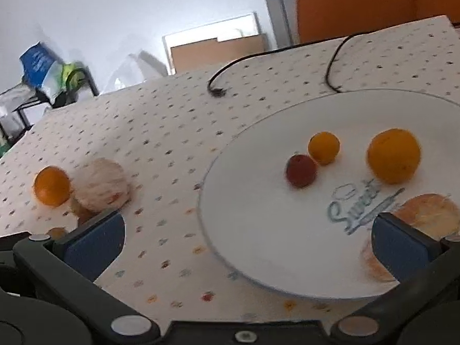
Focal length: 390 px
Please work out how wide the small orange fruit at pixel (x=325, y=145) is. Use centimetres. ~2.5 centimetres
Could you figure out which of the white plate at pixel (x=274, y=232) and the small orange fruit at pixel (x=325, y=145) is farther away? the small orange fruit
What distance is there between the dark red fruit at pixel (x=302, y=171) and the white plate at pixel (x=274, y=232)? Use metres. ~0.054 metres
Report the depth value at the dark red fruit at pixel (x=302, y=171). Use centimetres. ~28.7 centimetres
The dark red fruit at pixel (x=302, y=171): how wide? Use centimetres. ~2.4 centimetres
